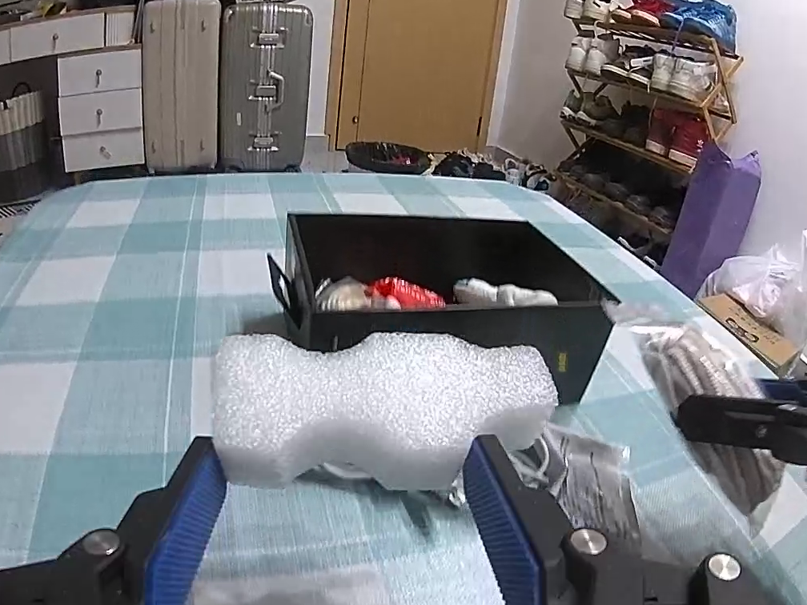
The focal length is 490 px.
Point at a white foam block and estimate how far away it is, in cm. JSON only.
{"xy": [383, 406], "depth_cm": 11.8}
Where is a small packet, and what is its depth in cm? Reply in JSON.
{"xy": [591, 474], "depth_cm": 22.8}
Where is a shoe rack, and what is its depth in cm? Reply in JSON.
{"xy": [647, 82], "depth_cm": 122.2}
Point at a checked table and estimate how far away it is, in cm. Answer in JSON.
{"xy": [30, 362], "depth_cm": 26.4}
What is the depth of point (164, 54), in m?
1.56
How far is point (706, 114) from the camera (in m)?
1.08
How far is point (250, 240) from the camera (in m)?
0.44
